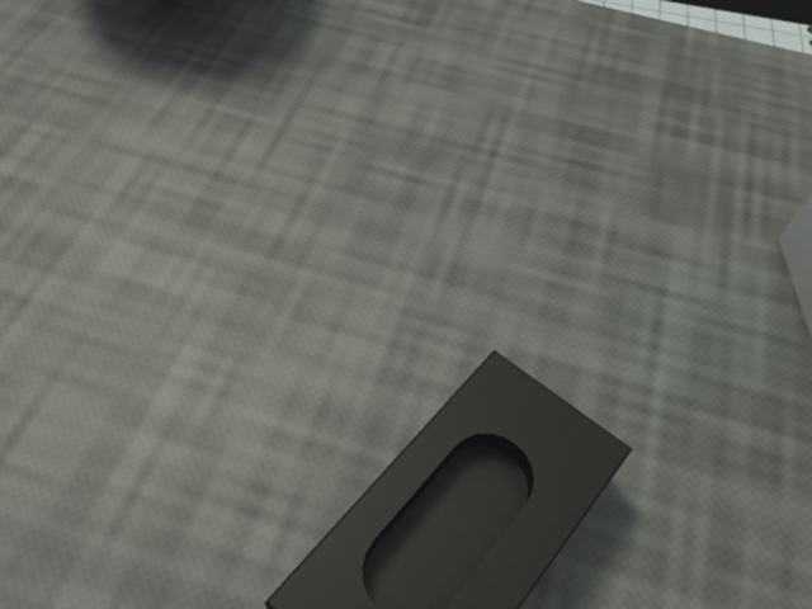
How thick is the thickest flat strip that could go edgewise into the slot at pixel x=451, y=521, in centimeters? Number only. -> 1.5
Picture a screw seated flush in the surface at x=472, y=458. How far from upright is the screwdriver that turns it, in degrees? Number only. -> 0
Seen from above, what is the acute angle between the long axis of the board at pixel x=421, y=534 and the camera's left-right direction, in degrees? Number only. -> 50
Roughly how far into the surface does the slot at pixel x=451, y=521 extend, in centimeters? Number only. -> 0.5
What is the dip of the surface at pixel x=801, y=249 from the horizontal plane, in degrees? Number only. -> 90
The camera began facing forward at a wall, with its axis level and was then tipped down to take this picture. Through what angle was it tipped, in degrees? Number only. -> 56
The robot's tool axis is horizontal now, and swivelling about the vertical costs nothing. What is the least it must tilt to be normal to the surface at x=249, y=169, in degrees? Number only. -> 90
